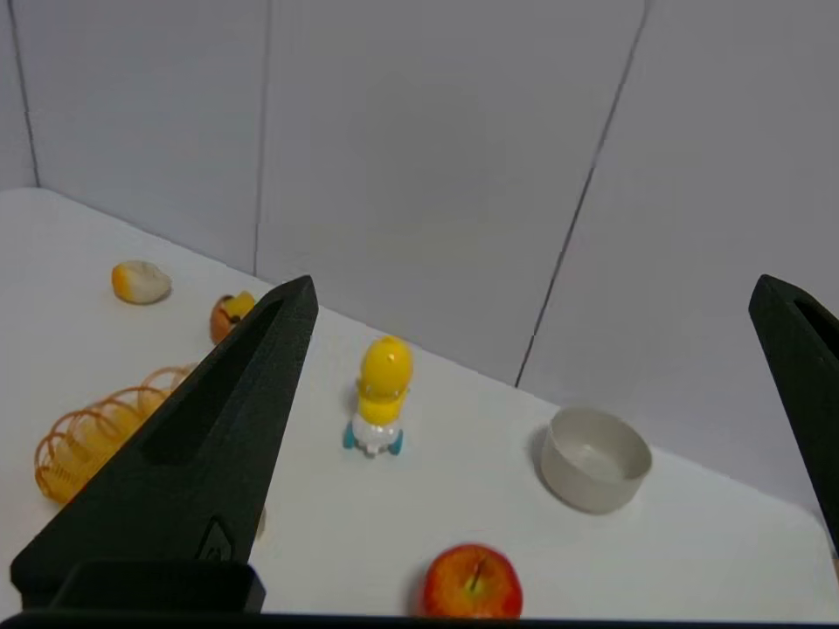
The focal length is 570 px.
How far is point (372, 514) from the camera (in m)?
0.52
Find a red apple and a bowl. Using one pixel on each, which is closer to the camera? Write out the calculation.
Red apple: at (472, 586), depth ≈ 40.5 cm
Bowl: at (596, 455), depth ≈ 64.7 cm
Compare the depths: 40.5 < 64.7
Closer: red apple
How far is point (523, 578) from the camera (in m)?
0.50
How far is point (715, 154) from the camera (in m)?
0.54
